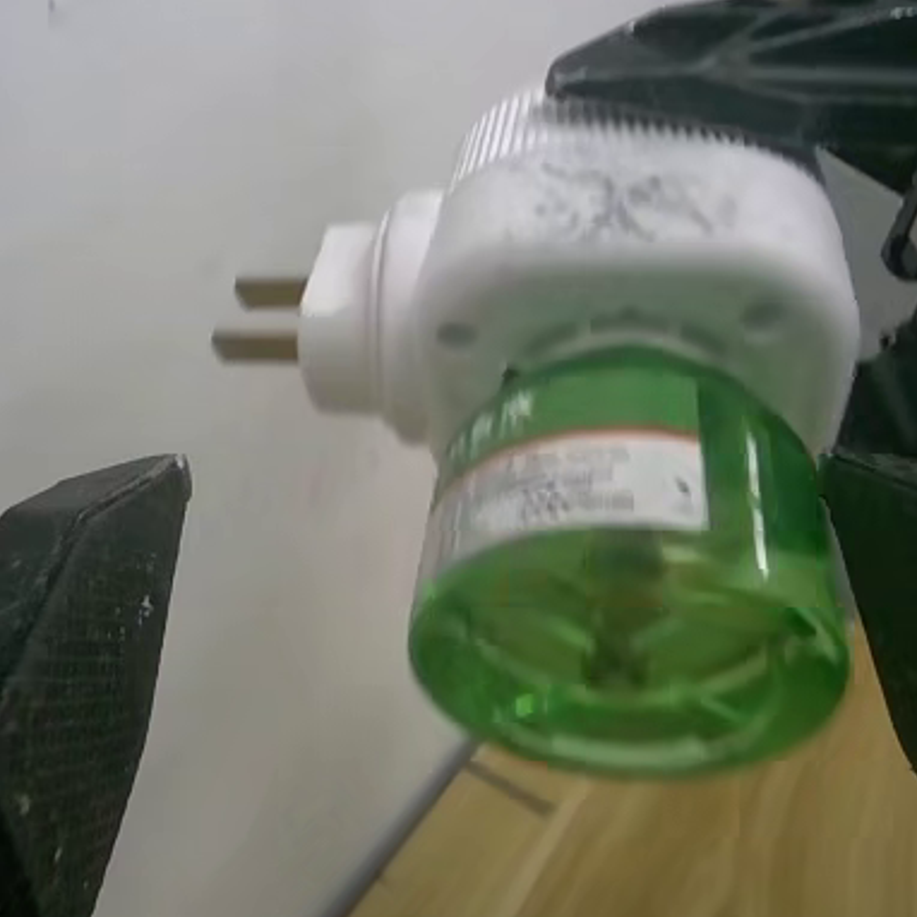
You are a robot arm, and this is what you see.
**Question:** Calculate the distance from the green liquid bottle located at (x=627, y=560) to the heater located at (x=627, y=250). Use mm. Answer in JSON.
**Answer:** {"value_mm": 29}

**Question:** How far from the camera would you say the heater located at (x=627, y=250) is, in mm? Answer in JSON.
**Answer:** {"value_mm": 89}

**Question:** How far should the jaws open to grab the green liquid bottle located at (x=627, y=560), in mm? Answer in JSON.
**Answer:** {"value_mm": 38}

